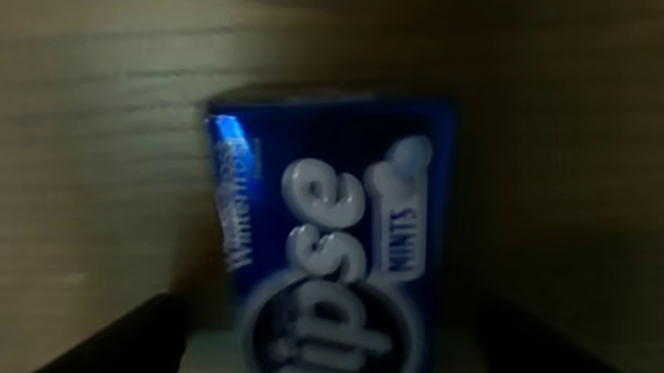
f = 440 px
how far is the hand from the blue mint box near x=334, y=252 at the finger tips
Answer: 0.037 meters
